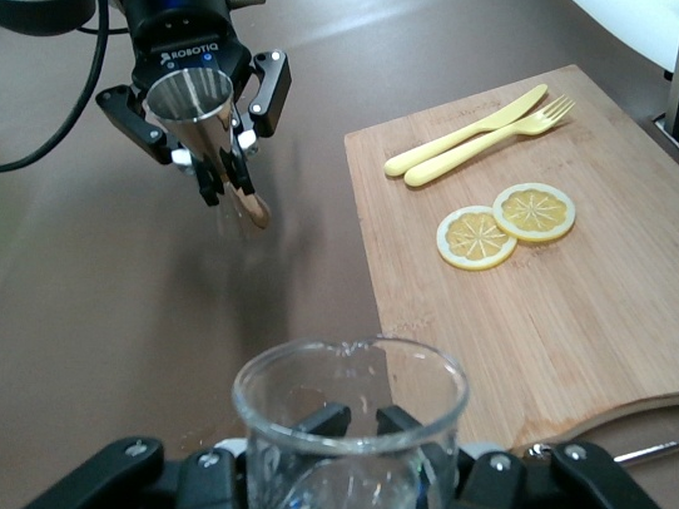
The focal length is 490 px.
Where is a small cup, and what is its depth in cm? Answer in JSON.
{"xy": [351, 420], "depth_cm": 14.2}
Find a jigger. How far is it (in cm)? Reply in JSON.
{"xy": [189, 100], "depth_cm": 27.4}
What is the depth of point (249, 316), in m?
0.37
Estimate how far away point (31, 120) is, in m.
0.74
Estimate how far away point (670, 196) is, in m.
0.34
